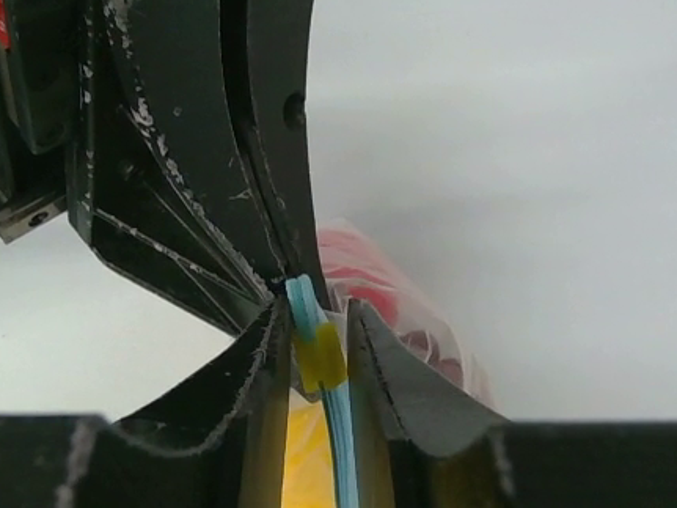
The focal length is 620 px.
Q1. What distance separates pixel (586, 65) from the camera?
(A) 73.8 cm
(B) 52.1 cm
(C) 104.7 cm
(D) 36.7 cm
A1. (B)

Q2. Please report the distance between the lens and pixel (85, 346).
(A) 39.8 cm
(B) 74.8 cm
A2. (A)

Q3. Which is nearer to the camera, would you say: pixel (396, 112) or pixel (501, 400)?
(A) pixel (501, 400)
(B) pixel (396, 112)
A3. (A)

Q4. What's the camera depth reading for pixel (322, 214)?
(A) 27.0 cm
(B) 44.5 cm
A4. (B)

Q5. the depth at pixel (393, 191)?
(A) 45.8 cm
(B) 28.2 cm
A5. (A)

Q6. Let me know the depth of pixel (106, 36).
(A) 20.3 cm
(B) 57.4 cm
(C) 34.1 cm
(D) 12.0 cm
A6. (D)

